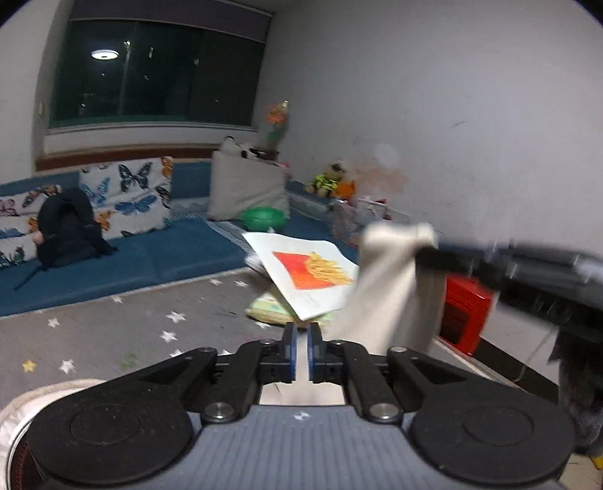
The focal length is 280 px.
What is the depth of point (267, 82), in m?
2.35
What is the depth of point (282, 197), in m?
1.97
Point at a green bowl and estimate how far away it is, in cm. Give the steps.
Position in the image: (262, 218)
Opposite edges: (239, 219), (286, 219)
Apparent size = 286 - 239 = 47 px
Physical size ~ 28.9 cm
Depth = focal length * physical size / apparent size = 280 * 28.9 / 47 = 172.2 cm
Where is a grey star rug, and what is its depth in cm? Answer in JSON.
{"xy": [113, 332], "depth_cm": 34.2}
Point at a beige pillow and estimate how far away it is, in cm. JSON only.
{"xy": [245, 185], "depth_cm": 180.8}
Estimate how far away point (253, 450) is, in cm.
4.6
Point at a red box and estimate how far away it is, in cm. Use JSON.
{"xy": [466, 313], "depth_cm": 109.2}
